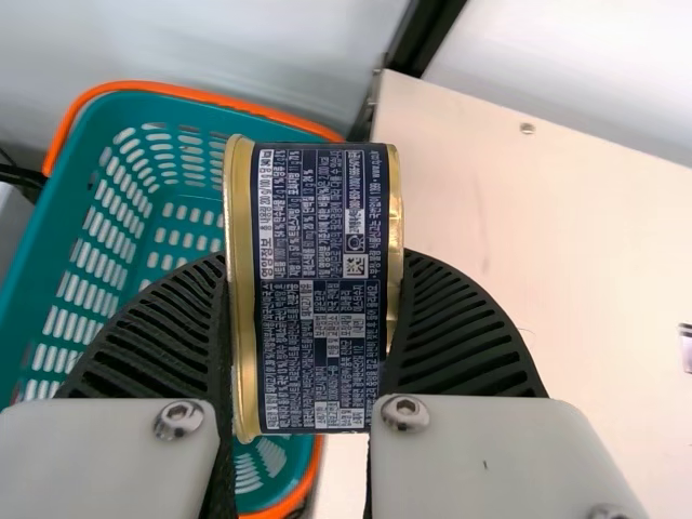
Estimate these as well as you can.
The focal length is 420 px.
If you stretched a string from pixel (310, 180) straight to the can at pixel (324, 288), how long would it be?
0.029 metres
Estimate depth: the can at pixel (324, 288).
0.116 metres
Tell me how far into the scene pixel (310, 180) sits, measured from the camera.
0.113 metres
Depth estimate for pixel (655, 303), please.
0.449 metres
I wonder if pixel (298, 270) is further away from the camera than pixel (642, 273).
no
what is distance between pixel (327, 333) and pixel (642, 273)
0.473 metres
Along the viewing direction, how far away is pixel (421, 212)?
0.408 metres
